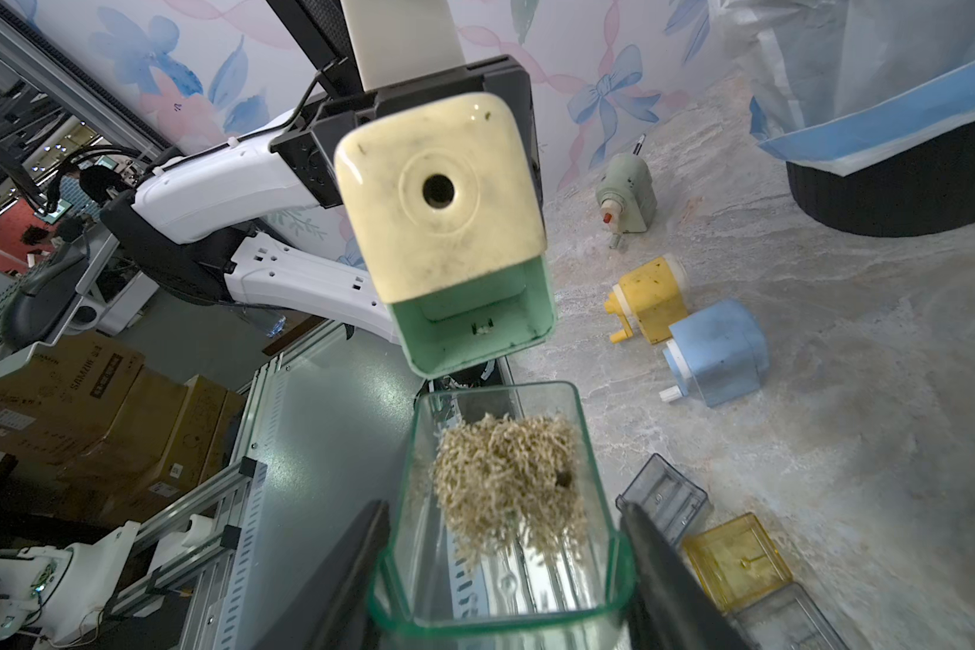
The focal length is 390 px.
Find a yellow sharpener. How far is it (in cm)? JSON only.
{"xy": [644, 299], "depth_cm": 40.3}
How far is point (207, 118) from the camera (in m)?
0.574
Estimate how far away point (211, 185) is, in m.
0.320
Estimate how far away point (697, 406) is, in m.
0.391
